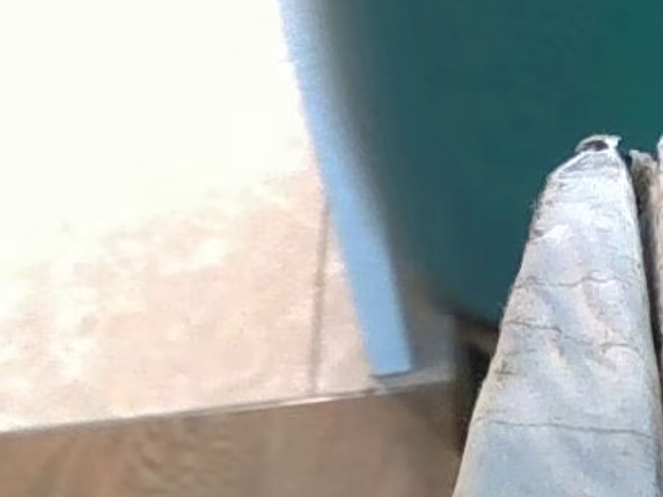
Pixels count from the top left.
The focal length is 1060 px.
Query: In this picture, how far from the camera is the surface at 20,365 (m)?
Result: 1.190 m
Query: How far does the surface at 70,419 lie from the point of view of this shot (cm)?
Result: 111.8 cm
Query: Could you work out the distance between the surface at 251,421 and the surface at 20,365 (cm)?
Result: 27.4 cm
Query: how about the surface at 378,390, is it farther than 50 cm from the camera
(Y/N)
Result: Y
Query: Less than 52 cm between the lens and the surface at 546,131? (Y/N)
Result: Y
